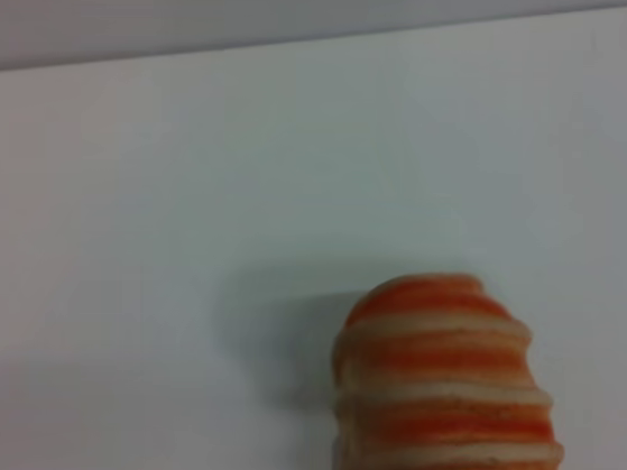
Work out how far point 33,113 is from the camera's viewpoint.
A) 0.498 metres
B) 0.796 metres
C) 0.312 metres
C

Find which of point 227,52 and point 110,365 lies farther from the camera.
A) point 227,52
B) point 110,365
A

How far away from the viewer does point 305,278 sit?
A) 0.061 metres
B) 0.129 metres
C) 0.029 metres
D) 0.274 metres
D

